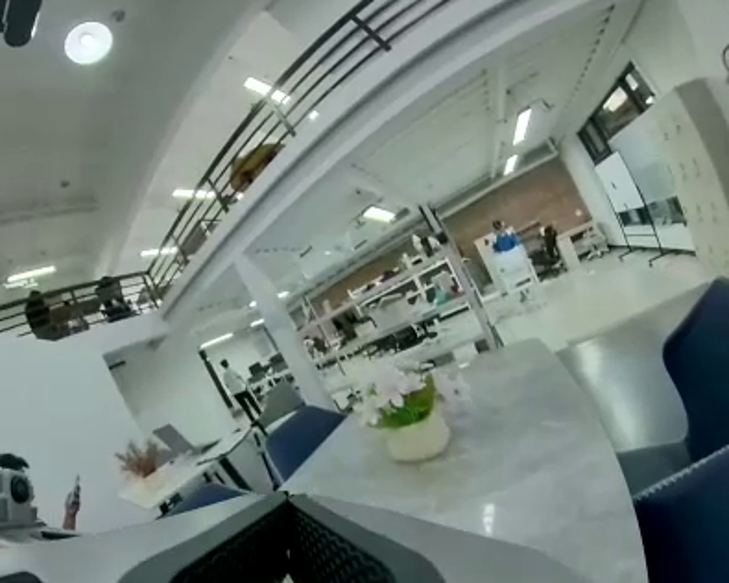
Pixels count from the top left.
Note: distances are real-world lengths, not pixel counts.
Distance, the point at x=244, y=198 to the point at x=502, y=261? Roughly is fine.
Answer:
421 cm
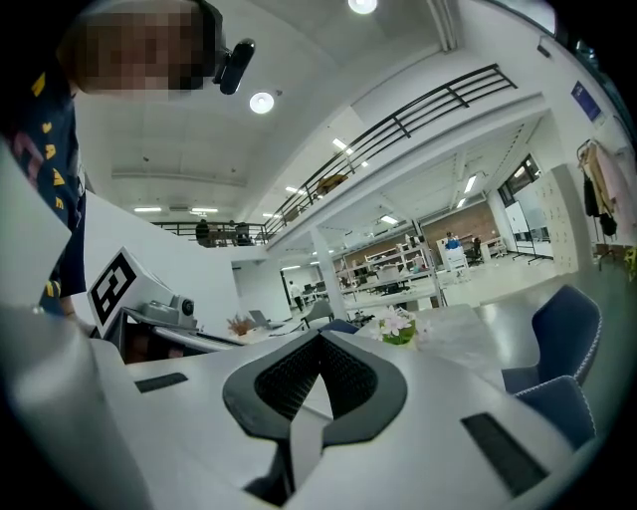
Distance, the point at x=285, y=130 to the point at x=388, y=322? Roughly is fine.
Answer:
477 cm
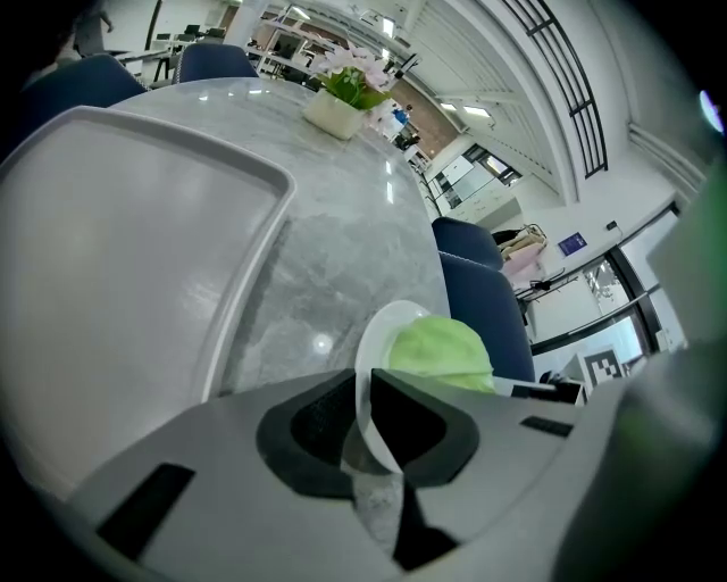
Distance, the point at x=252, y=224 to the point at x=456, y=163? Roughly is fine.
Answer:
615 cm
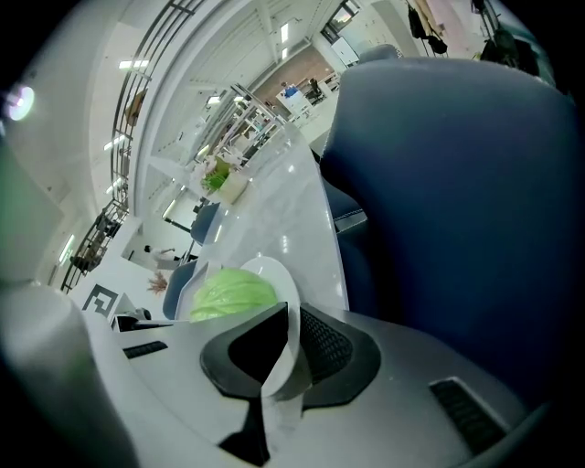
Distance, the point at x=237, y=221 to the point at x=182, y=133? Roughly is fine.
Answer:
274 cm
